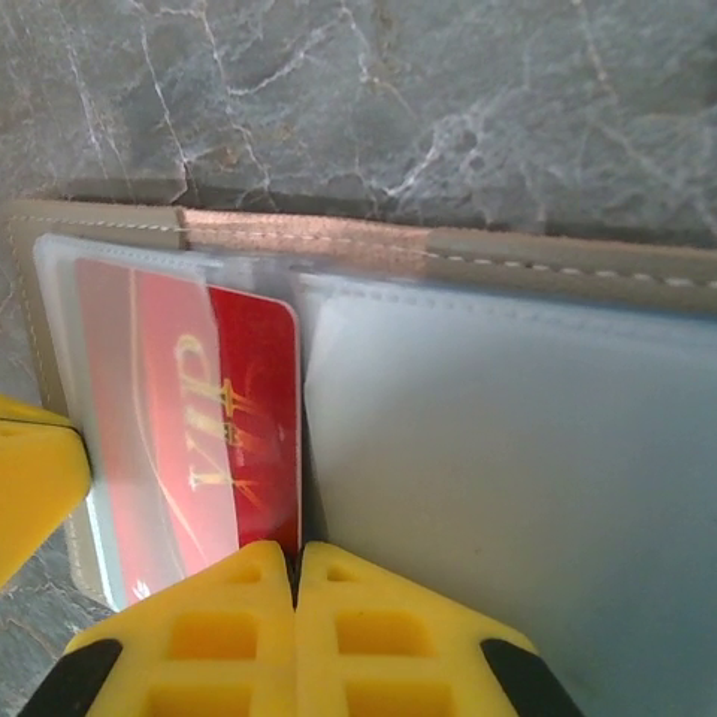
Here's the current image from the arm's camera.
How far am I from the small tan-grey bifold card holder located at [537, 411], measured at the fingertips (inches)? 1.9
